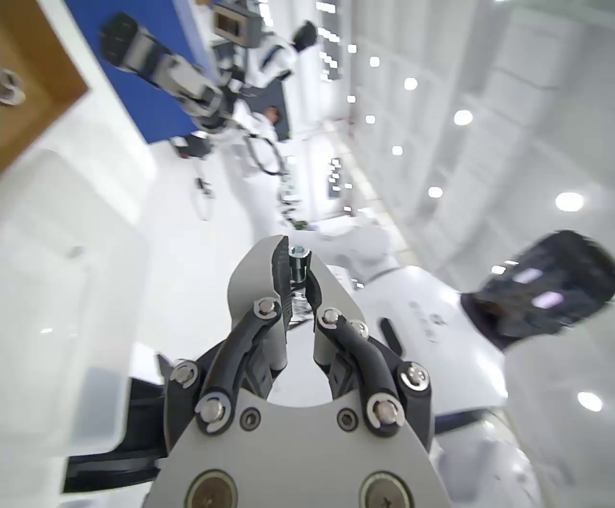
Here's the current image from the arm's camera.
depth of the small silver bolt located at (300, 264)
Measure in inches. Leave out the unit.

5.1

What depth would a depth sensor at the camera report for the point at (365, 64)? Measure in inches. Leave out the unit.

236.8

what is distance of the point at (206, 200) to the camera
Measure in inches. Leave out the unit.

107.9

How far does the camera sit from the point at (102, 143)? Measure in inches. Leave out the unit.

17.8

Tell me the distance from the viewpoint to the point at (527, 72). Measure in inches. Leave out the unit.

108.9

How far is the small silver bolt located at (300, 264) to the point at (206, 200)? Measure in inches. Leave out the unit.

115.2

